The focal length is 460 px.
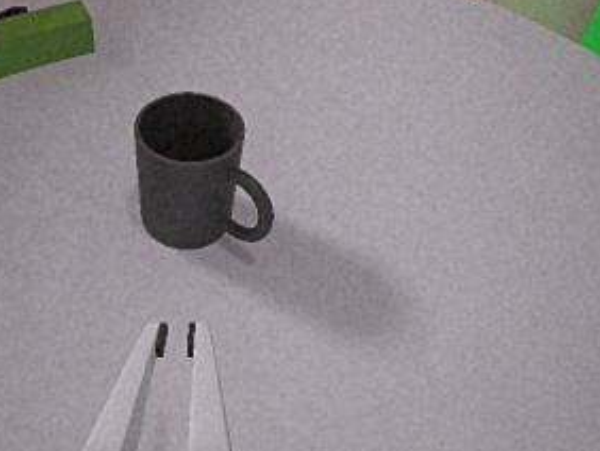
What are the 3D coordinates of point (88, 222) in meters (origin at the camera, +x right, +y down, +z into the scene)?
(-0.156, -0.003, 0.313)

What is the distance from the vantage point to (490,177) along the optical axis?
1.472 ft

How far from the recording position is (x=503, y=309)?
1.158 ft

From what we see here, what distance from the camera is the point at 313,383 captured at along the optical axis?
282 millimetres

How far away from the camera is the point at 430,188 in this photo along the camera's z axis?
416 millimetres

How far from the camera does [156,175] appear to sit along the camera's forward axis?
0.855ft

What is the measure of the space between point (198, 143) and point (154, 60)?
0.185m

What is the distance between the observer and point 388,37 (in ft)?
1.909

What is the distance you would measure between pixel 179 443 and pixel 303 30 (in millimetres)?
486

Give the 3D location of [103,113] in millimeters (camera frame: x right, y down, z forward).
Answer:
(-178, -104, 383)

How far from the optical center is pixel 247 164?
0.381m

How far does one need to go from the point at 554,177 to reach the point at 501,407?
29.8cm

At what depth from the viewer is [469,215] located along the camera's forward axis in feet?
1.335
